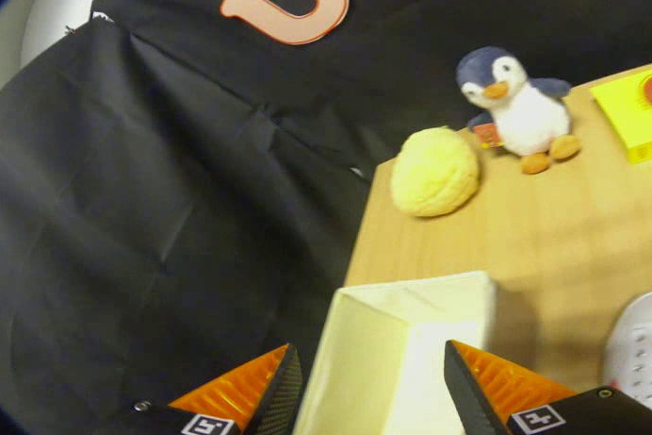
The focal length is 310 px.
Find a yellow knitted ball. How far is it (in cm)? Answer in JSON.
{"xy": [436, 170], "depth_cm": 47.5}
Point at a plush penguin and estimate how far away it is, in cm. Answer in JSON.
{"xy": [520, 99], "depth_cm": 38.6}
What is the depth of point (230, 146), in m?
0.864
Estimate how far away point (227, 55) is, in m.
0.729
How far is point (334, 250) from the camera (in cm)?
108.1
